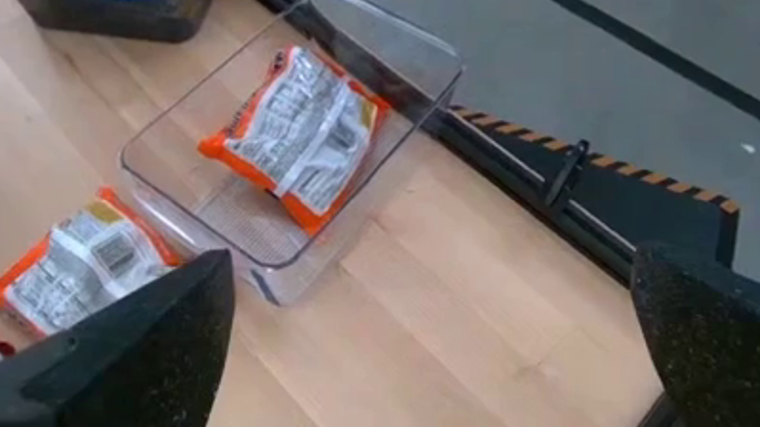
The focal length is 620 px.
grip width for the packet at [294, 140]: 10cm
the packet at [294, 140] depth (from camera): 49cm
